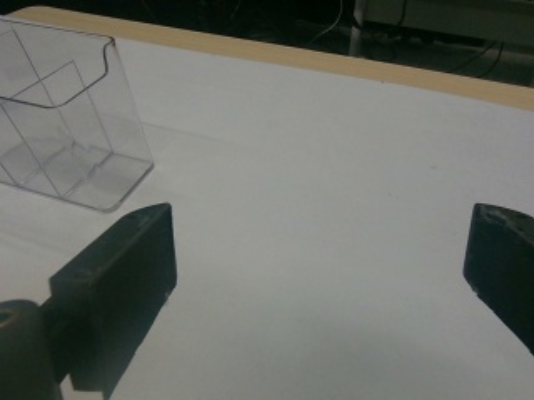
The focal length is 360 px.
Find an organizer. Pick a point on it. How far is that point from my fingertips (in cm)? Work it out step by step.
Where the fingertips would meet: at (315, 220), depth ≈ 11.2 cm
Organizer: at (40, 117), depth ≈ 20.0 cm
Ahead = object depth − fingertip depth = 20.0 − 11.2 = 8.8 cm
Right of the fingertips ≈ -14.5 cm
Down from the fingertips ≈ -5.2 cm
Straight-line distance = √(ahead² + right² + down²) = √(8.8² + (-14.5)² + (-5.2)²) = 17.7 cm
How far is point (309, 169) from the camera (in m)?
0.29
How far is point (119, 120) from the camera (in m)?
0.24
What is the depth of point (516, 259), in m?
0.07
